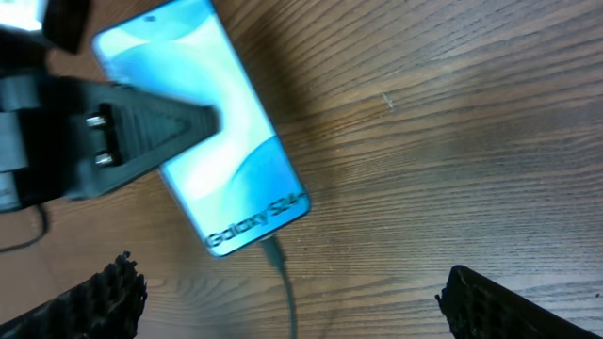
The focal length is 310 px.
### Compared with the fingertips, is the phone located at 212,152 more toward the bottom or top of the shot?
The phone located at 212,152 is nearer the top of the shot than the fingertips.

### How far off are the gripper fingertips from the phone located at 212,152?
Around 12.2 centimeters, I'd say.

